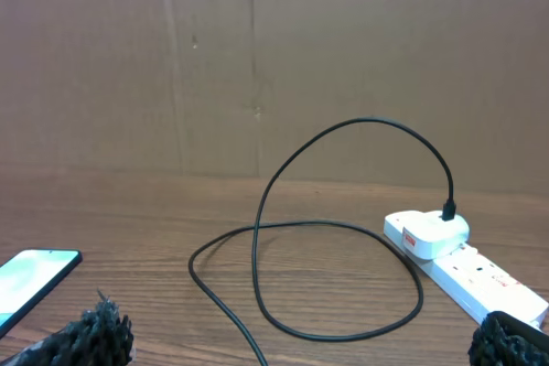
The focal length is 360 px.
How long is a straight line from the fingertips to the white adapter located at (429, 237)? Reply in plain English. approx 30.9 cm
Give the straight-line distance between the phone and the tool tip. Reply in plain English. The gap is 40.4 cm.
